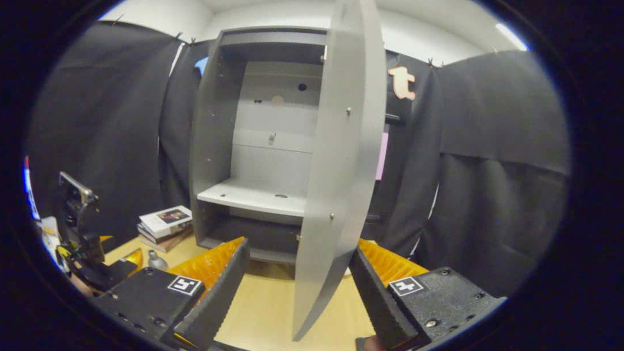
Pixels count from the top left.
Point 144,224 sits 491 millimeters from the camera.
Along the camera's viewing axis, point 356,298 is 479 millimeters out.
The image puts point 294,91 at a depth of 765 millimeters.
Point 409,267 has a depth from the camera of 89 millimeters.
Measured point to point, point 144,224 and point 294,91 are 957 millimeters apart.
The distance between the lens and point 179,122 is 848 millimeters.
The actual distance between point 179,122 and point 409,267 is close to 1215 millimeters.
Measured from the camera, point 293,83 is 749 millimeters away.
